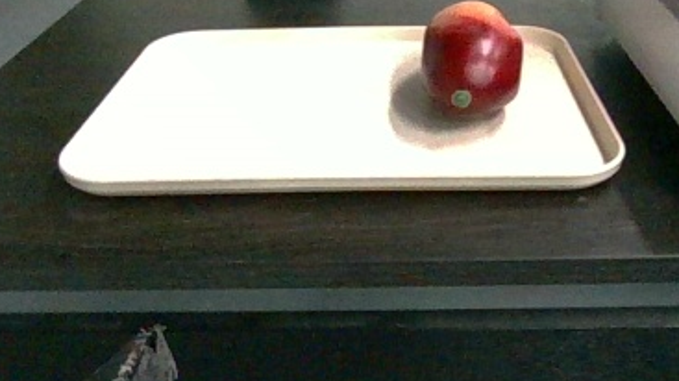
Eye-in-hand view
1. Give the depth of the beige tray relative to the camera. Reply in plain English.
From where the picture was taken, the beige tray is about 46.1 cm away.
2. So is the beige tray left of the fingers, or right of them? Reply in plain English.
For alignment with the beige tray, the direction of travel is left.
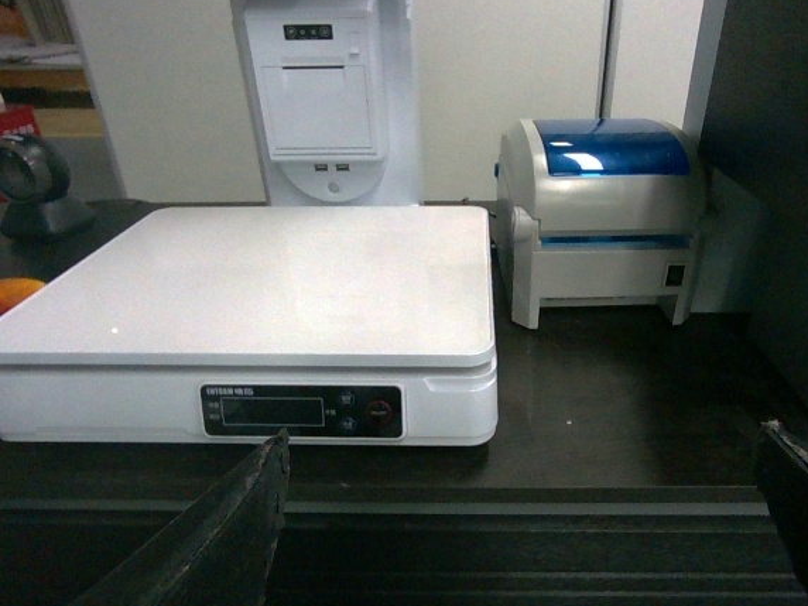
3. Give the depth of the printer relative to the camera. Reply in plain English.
From where the picture was taken, the printer is about 49.0 cm away.
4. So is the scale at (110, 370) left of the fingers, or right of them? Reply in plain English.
For alignment with the scale at (110, 370), the direction of travel is left.
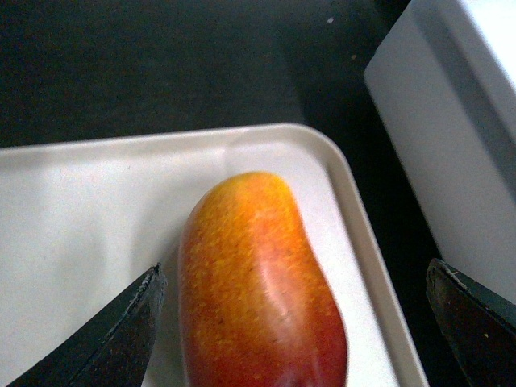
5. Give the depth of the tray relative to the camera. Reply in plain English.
From where the picture was taken, the tray is about 16.9 cm away.
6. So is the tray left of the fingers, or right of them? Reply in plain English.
For alignment with the tray, the direction of travel is left.
